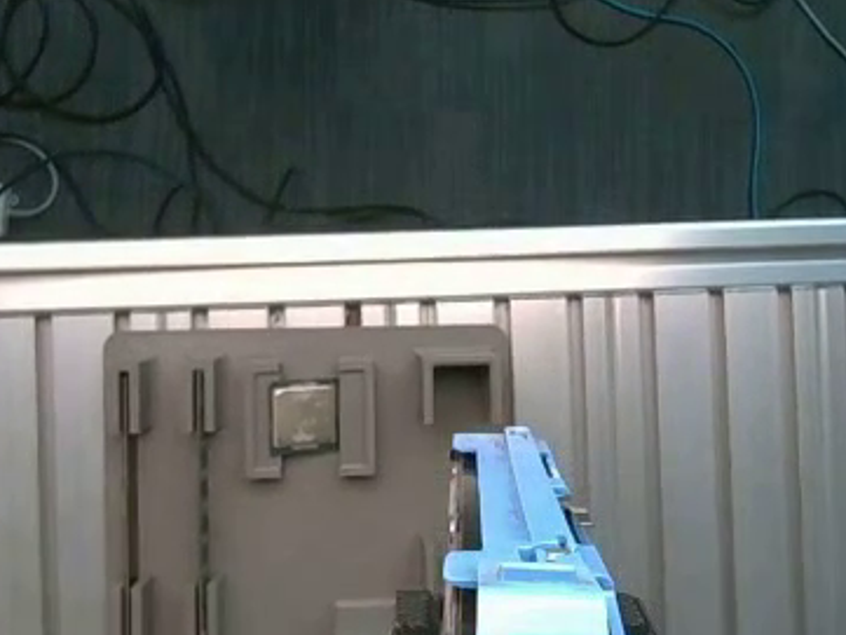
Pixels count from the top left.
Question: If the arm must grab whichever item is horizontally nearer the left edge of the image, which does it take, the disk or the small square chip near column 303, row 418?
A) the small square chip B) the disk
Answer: A) the small square chip

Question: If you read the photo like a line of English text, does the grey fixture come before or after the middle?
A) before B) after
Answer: A) before

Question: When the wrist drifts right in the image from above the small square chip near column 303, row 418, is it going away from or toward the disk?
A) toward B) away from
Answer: A) toward

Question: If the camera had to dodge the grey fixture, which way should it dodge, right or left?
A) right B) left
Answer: A) right

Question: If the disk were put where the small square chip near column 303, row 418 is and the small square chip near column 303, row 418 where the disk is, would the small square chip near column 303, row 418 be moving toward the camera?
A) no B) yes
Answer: B) yes

